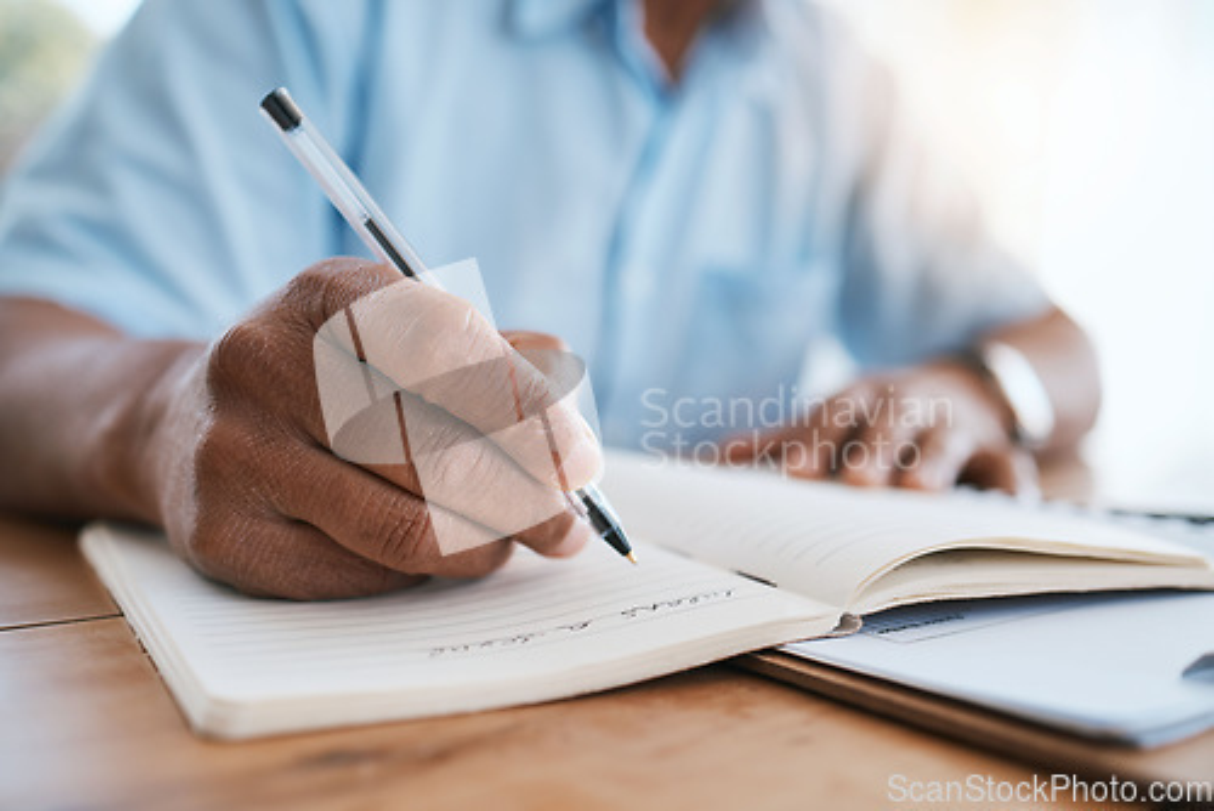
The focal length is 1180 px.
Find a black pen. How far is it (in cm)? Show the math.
Position in the image: (394, 253)
Endpoints: (273, 93), (632, 559)
Size in pixels = sqrt((632 - 273)^2 + (559 - 93)^2) = 588 px
Actual size: about 12.5 cm
Depth = focal length * actual size / size in pixels = 1180 * 12.5 / 588 = 25.1 cm
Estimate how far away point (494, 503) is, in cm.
24.2
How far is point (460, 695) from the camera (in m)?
0.204
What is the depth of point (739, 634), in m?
0.227
